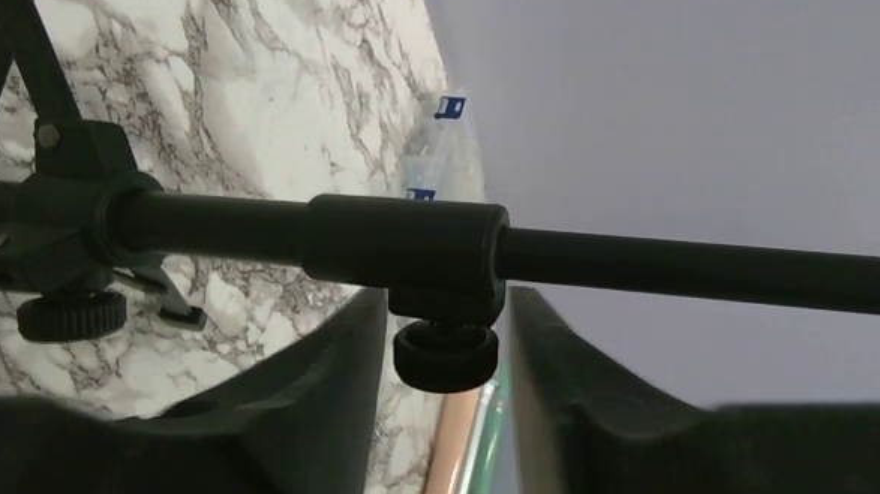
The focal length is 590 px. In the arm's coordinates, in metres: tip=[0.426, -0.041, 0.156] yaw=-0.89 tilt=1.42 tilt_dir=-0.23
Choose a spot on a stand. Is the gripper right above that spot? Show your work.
Stand: pixel (90, 223)
Going straight down, the gripper lands at: (1, 271)
Error right in the image ≈ -0.038 m, ignoring height (the point only appears right of the landing spot because of the viewpoint)
Error up in the image ≈ 0.027 m
Image right, in the arm's axes = (cos(yaw), sin(yaw)) = (cos(-0.89), sin(-0.89)) = (0.629, -0.777)
Image up, in the arm's axes = (-sin(yaw), cos(yaw)) = (0.777, 0.629)
Move = error right × image right + error up × image up = -0.038 × (0.629, -0.777) + 0.027 × (0.777, 0.629) = (-0.003, 0.047) m
Target = tip + move = (0.426, -0.041) + (-0.003, 0.047) = (0.423, 0.006) m
Length of the move = √((-0.003)² + 0.047²) = 0.047 m
Lined up (within 0.02 m)? 0.047 ≥ 0.02, so no
